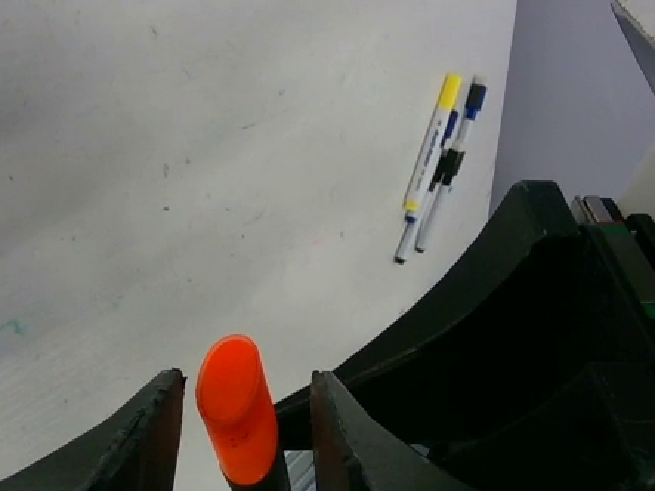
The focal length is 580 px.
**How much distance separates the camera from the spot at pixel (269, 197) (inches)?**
14.4

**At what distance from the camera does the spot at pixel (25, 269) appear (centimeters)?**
24.1

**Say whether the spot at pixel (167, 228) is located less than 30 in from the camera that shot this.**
yes

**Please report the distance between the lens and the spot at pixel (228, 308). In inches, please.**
14.2

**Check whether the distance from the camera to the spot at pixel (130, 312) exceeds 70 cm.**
no

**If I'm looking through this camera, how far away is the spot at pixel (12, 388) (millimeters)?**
250

